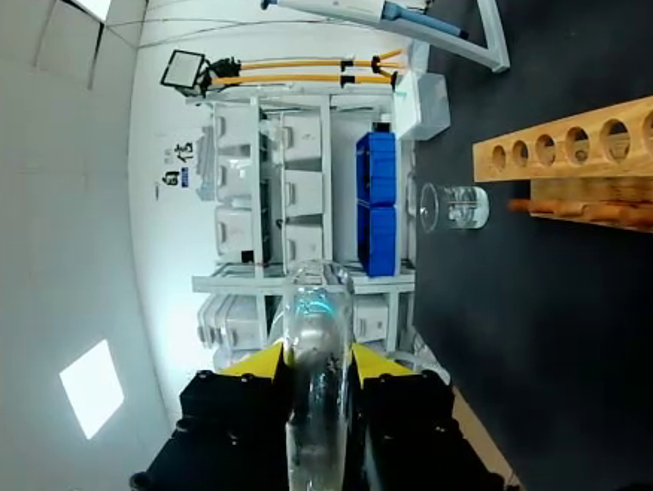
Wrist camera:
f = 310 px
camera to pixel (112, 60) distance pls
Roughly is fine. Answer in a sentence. Pixel (112, 60) has a depth from the camera of 1.8 meters.
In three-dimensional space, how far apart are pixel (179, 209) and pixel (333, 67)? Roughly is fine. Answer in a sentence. A string stretched from pixel (179, 209) to pixel (333, 67) would measure 1.6 meters.
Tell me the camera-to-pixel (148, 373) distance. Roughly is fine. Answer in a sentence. The depth of pixel (148, 373) is 2.5 meters.
